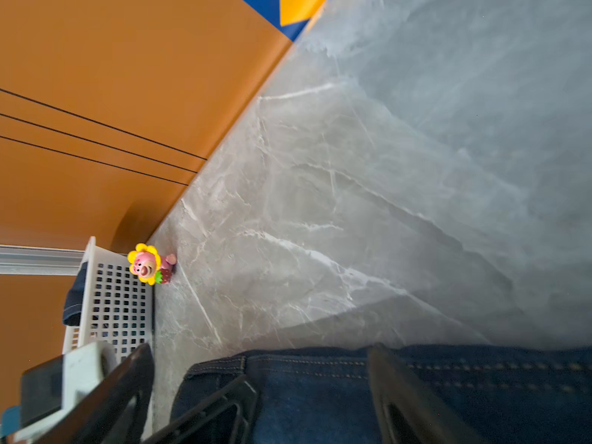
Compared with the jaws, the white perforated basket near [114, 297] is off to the left.
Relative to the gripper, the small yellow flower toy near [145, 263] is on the left.
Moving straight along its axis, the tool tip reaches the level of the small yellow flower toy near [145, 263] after twenty-three centimetres.
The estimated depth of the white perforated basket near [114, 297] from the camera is thirty-eight centimetres.
